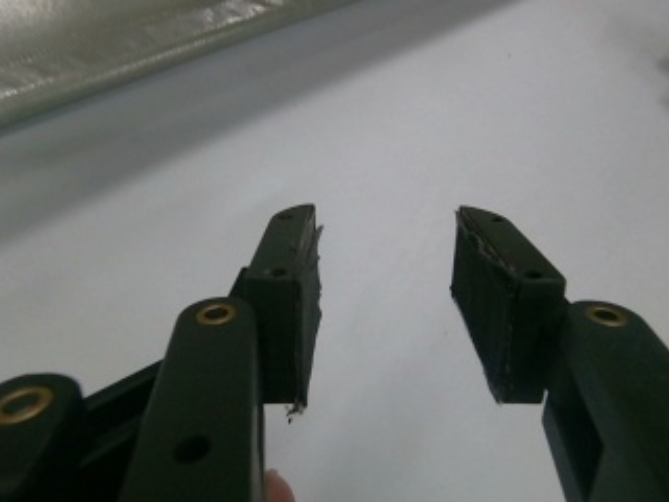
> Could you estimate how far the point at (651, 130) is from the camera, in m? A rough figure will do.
0.32 m
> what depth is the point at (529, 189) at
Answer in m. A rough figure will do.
0.25 m
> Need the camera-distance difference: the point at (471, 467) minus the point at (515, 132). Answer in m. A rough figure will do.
-0.09 m
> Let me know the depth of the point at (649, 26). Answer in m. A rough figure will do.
0.39 m
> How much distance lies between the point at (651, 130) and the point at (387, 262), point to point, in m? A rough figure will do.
0.26 m
